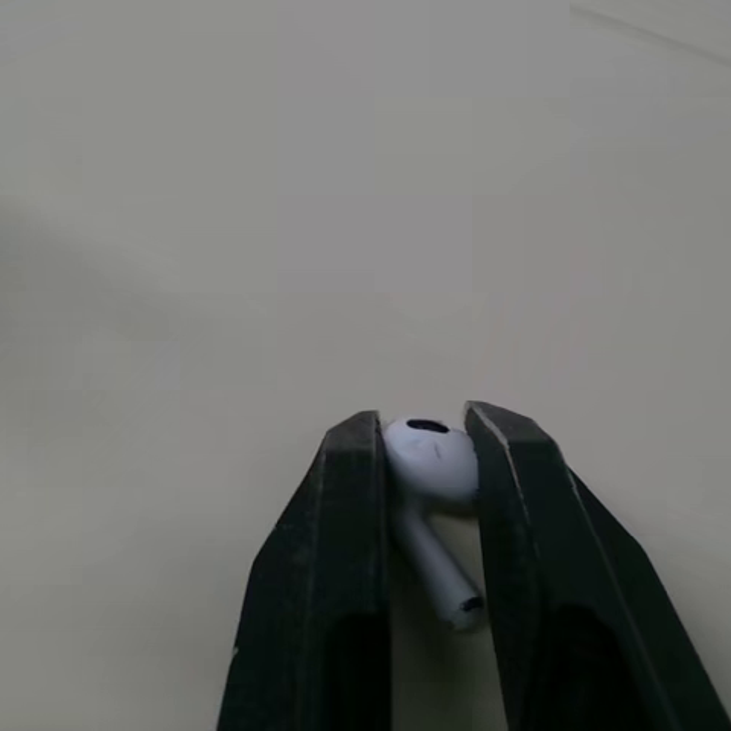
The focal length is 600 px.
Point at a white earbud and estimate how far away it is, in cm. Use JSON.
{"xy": [430, 456], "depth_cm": 8.7}
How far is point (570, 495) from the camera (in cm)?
6.9
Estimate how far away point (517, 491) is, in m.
0.070
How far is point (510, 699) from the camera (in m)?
0.070
